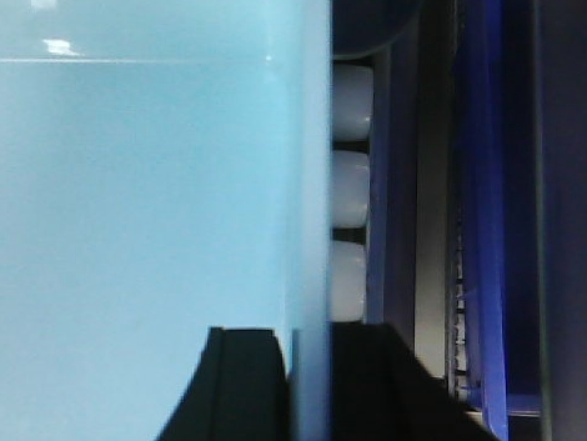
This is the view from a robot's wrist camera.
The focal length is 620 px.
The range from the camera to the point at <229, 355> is 3.9 inches.
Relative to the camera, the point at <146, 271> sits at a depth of 8.3 inches.
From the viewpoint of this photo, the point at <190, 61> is 8.8 inches away.
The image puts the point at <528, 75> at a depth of 9.3 inches.
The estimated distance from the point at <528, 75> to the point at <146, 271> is 6.3 inches.
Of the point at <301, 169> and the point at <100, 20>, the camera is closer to the point at <301, 169>.
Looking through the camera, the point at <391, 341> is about 4.0 inches away.
